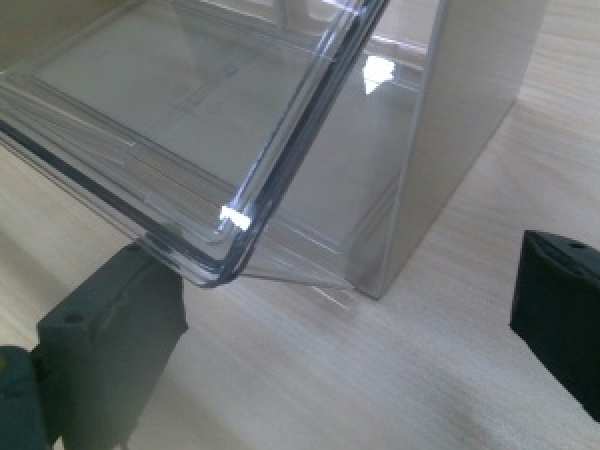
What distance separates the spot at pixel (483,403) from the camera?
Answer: 5.1 in
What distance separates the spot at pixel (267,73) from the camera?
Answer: 9.4 in
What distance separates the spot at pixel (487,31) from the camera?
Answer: 4.7 in
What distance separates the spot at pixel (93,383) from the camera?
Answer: 2.6 in
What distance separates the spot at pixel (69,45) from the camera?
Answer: 11.2 in
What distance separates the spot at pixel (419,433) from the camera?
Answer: 5.0 in
